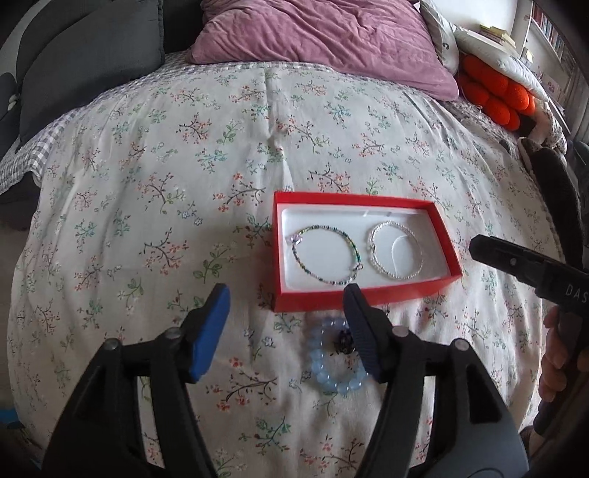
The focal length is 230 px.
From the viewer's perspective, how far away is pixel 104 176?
27.6 centimetres

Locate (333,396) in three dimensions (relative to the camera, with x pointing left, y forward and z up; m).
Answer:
(-0.043, 0.157, -0.145)

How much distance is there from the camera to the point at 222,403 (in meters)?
0.142

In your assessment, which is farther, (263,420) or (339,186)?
(339,186)

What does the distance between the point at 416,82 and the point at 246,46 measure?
0.488 meters

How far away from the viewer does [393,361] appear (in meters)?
0.061

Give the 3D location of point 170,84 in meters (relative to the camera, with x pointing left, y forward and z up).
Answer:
(0.226, 0.338, 0.292)

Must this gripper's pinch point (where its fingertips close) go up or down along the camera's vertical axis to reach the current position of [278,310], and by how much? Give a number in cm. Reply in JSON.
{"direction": "down", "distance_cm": 3.4}

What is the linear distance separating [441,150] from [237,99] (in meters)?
0.386

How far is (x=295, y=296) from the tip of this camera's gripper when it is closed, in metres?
0.026

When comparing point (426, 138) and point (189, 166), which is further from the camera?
point (426, 138)

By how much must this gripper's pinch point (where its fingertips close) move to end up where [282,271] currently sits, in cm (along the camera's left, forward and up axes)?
(0.2, 3.9, 0.4)

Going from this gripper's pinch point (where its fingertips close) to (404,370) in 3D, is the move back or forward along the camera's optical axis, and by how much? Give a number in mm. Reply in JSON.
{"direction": "back", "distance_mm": 77}

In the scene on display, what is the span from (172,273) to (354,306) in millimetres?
172

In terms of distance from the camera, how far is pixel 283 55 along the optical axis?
1.411 feet

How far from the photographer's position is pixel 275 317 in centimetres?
19.0

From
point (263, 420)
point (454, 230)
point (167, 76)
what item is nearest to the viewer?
point (263, 420)

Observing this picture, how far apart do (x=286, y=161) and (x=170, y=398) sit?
0.914ft

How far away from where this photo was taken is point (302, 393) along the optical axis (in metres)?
0.157

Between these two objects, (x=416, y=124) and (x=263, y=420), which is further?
(x=416, y=124)

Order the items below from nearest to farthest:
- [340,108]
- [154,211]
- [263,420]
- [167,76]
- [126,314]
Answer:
[263,420] < [126,314] < [154,211] < [340,108] < [167,76]

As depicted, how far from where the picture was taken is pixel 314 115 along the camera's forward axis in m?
0.318

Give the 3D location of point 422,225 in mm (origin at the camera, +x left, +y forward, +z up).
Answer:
(-150, 215, 6)

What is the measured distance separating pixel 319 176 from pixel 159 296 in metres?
0.228

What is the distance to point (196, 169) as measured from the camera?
10.35 inches

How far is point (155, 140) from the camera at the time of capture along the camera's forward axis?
0.959ft

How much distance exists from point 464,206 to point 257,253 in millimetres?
337
